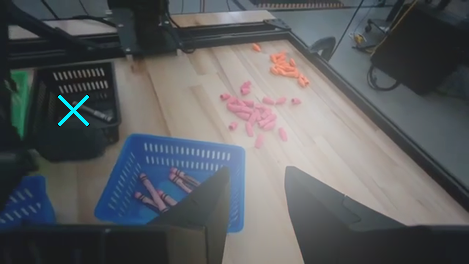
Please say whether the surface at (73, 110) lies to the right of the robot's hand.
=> no
